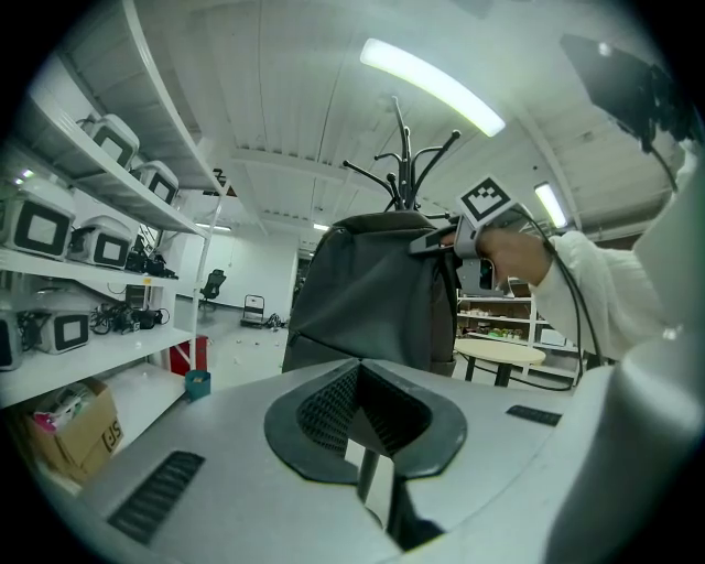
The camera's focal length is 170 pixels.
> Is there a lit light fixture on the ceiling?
Yes, there is a lit light fixture on the ceiling.
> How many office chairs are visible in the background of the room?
There is one office chair visible in the background.
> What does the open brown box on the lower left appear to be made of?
Corrugated cardboard
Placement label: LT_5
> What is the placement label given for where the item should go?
LT_5
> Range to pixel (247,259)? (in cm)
Seen from the camera, pixel (247,259) lies at a depth of 405 centimeters.
